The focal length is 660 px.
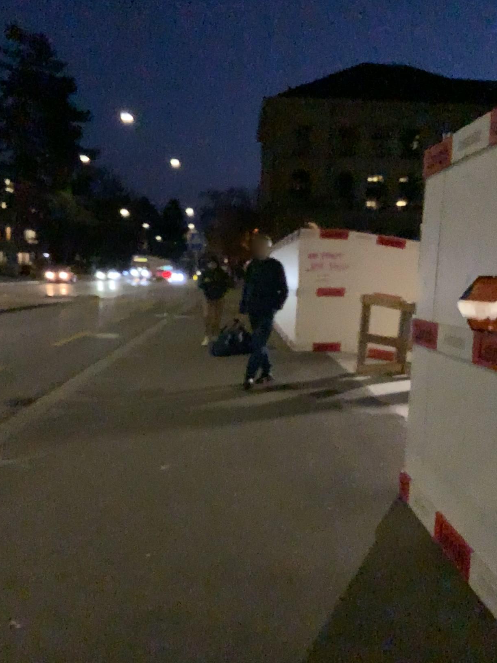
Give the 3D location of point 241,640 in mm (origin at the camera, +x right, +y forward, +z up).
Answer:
(-25, 2401, -1141)

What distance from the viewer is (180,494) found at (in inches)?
156

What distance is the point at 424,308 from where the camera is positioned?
358 centimetres

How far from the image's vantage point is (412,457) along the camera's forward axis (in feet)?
12.1

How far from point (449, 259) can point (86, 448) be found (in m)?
3.00

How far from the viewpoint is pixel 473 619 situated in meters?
2.59

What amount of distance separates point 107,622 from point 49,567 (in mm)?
592

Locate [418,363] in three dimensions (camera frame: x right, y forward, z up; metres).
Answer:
(0.95, 3.67, -0.18)

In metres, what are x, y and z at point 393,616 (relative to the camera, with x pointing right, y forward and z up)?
(0.58, 2.61, -1.14)

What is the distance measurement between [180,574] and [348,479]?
1698 mm

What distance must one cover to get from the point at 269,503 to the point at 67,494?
3.98ft

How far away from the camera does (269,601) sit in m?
2.70

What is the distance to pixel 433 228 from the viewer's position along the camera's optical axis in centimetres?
350

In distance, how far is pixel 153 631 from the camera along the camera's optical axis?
2.45 meters

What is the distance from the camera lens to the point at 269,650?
7.72 feet

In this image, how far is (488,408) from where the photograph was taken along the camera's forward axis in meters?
2.77

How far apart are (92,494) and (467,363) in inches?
91.4
